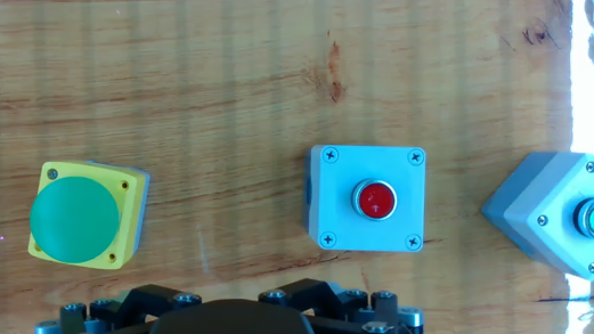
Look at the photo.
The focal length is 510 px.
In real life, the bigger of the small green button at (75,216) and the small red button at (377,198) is the small green button.
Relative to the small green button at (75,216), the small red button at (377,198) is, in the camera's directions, 210 millimeters right, 13 millimeters up and 8 millimeters back.
